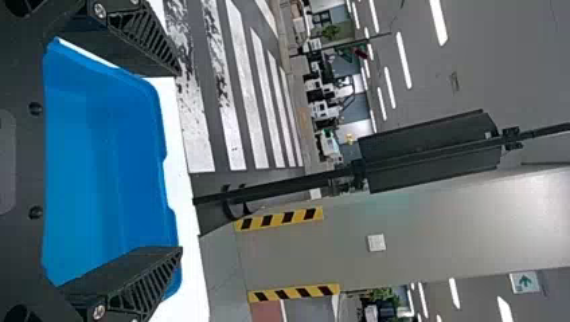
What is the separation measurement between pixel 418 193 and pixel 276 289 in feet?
4.631

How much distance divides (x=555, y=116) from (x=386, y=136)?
1.699m

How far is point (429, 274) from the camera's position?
2.228 meters

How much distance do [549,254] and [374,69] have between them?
24.143 feet

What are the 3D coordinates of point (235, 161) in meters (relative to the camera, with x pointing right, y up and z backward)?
(-0.536, -0.020, -2.922)

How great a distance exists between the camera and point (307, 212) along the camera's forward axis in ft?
8.002

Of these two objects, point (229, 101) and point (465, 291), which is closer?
point (229, 101)

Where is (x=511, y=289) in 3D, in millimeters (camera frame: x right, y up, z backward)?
(2532, -1482, -3303)

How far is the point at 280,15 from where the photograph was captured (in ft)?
22.653

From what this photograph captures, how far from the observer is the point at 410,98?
20.878 feet

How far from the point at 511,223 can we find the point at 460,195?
0.393 m

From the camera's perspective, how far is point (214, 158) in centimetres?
247.2

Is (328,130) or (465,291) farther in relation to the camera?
(328,130)

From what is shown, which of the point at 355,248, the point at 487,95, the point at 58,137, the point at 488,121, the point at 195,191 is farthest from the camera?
the point at 487,95

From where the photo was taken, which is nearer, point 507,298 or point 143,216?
point 143,216

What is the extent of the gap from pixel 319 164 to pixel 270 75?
3.168m

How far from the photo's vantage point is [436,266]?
221.7 centimetres

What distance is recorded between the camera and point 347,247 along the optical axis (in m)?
2.360

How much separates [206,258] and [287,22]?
6.760 m

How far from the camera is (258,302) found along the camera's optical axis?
257.4 centimetres

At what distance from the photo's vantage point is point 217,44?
9.931 feet

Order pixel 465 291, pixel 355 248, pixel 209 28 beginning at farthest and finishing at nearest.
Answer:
pixel 465 291, pixel 209 28, pixel 355 248

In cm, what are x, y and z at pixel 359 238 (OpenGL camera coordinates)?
(56.1, -63.1, -234.0)
